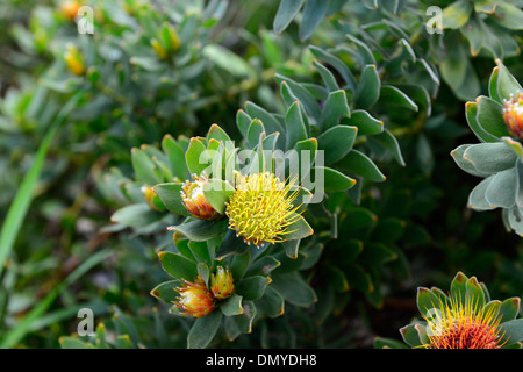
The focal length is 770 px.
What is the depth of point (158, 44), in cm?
91.0
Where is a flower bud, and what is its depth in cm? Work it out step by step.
Location: (198, 199)
Edge pixels: (193, 174), (206, 219)
Apparent size = sqrt((206 - 193)^2 + (219 - 174)^2) = 47 px
Real size: about 3.8 cm
Depth = focal length * real size / apparent size = 770 * 3.8 / 47 = 62.3 cm
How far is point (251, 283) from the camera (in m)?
0.67
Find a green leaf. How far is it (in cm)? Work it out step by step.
Location: (200, 229)
Edge pixels: (167, 229), (226, 227)
Apparent size = sqrt((226 - 167)^2 + (229 - 227)^2) = 59 px
Real size: about 4.9 cm
Depth = focal length * real size / apparent size = 770 * 4.9 / 59 = 63.9 cm
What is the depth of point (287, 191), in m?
0.64
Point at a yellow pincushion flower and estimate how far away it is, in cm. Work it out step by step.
Location: (464, 326)
Edge pixels: (428, 324), (500, 328)
Apparent size = sqrt((500 - 428)^2 + (328 - 324)^2) = 72 px
Real size: about 6.1 cm
Depth = focal length * real size / apparent size = 770 * 6.1 / 72 = 65.2 cm
